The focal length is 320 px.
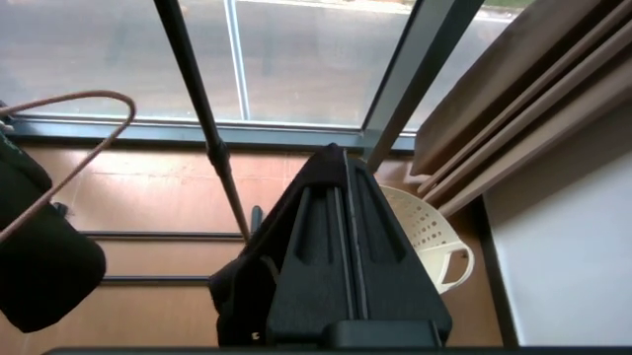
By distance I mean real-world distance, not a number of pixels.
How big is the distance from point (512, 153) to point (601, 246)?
0.312 metres

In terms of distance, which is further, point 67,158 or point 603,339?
point 67,158

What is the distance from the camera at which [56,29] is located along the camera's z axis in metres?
0.843

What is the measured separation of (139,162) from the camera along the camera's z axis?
3.926 ft

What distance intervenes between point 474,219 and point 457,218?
0.064m

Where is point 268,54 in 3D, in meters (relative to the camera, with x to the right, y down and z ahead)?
(-0.138, -0.372, 0.948)

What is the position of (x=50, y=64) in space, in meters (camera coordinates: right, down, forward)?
(-0.802, -0.350, 0.956)

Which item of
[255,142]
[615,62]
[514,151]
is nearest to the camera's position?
[615,62]

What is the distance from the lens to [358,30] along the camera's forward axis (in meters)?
0.884

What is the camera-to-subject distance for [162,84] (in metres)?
1.051

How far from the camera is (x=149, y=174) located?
118.5cm

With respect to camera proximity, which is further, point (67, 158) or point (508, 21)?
point (67, 158)

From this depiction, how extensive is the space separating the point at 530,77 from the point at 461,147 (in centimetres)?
30.9

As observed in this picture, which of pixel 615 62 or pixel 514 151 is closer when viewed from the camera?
pixel 615 62

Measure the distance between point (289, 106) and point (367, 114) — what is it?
29.3 cm

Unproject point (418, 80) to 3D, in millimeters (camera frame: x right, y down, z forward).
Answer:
(281, -268, 860)

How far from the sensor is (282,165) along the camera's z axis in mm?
1255

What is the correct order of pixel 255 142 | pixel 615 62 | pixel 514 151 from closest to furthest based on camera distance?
pixel 615 62
pixel 514 151
pixel 255 142

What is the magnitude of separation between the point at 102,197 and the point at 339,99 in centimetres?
92.1

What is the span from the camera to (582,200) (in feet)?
2.784

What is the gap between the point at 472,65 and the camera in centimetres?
86.5

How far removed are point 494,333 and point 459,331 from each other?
5.28 inches

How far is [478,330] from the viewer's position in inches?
45.39
